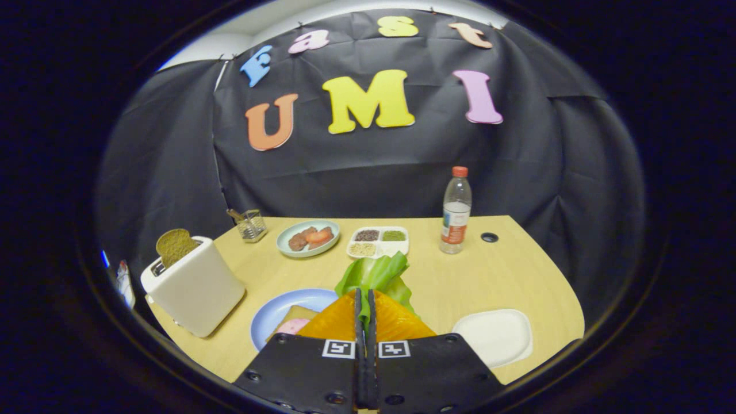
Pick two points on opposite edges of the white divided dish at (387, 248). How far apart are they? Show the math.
Physical size ≈ 16.0 cm
Edge pixels: (349, 242), (409, 242)
Size in pixels = 409 − 349 = 60 px
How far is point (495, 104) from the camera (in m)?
0.515
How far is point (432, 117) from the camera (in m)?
0.613
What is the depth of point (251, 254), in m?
0.481
